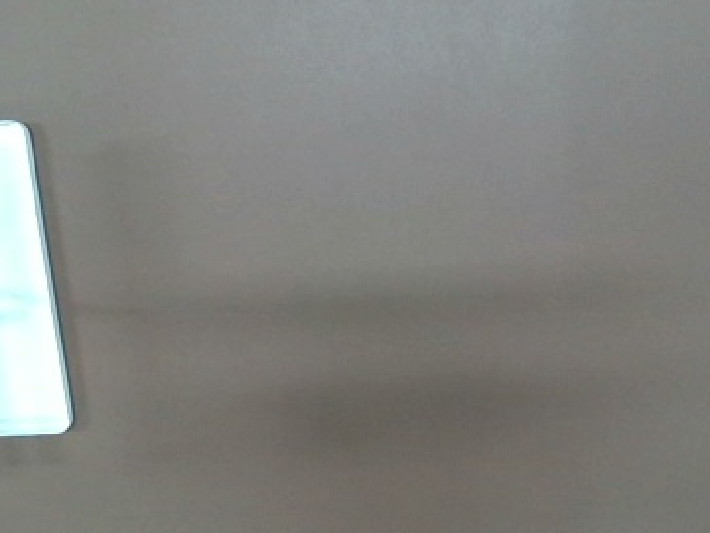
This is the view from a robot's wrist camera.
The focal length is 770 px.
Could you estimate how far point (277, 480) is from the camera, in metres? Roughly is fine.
0.60
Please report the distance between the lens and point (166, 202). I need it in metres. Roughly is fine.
0.56
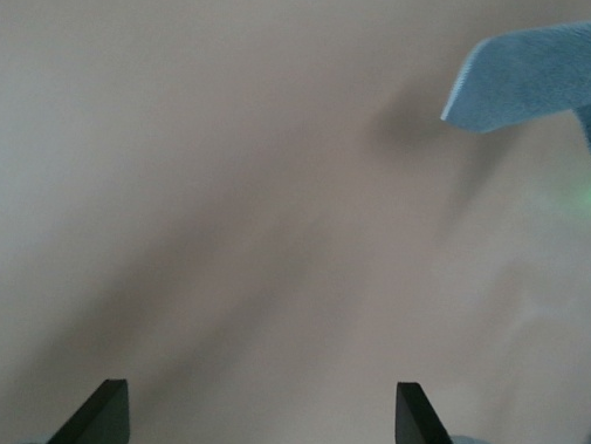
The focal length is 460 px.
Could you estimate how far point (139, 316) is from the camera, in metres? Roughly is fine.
0.27
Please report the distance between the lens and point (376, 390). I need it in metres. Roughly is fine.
0.40
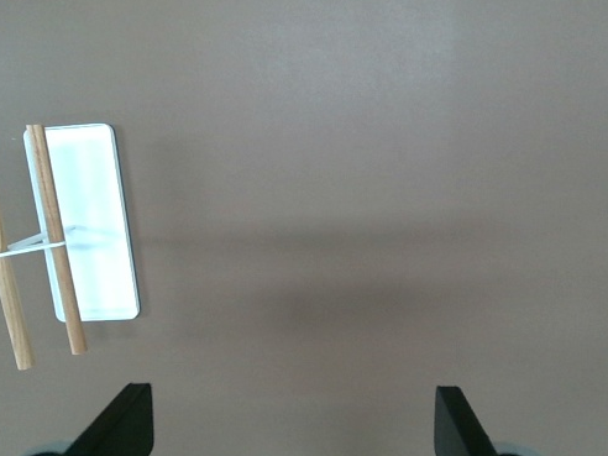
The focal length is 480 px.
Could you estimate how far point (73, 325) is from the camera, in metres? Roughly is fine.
0.48
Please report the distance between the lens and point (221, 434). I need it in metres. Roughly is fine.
0.65
